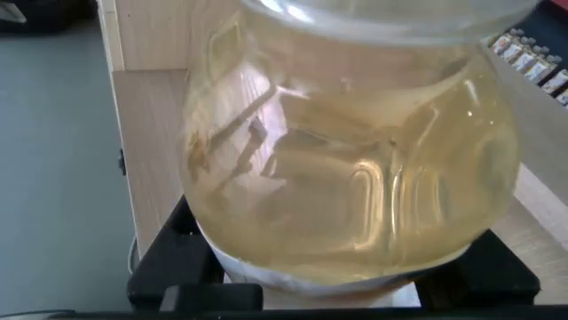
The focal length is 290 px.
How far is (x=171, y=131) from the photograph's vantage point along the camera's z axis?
505mm

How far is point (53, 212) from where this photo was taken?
1.04 metres

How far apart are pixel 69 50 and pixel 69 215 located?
102.5cm

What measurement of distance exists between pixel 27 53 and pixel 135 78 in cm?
141.6

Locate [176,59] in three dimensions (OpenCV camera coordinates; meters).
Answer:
(-0.218, -0.203, 0.600)

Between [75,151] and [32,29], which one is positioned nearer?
[75,151]

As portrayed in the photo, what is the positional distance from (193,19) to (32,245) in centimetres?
95.7

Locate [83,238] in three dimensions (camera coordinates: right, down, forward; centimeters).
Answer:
(-69.2, 28.4, 101.4)

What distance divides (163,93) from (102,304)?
757 millimetres

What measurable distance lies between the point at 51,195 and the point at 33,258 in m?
0.24

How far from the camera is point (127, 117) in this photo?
0.50 metres

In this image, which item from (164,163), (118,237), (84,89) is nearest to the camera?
(164,163)

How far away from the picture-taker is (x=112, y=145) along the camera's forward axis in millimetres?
1266

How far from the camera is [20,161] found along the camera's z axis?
112.9 centimetres

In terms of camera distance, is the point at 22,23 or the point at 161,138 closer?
the point at 161,138

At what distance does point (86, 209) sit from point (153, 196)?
2.822 ft

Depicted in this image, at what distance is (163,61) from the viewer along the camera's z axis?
1.944 ft

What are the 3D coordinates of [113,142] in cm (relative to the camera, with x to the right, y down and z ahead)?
(-73.1, -6.5, 126.0)

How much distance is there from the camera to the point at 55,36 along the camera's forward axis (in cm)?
161.0

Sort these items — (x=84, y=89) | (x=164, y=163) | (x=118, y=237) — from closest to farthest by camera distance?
(x=164, y=163) < (x=118, y=237) < (x=84, y=89)

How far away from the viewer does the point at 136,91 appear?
21.26 inches

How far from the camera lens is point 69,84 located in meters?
1.43

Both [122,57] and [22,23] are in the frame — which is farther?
[22,23]
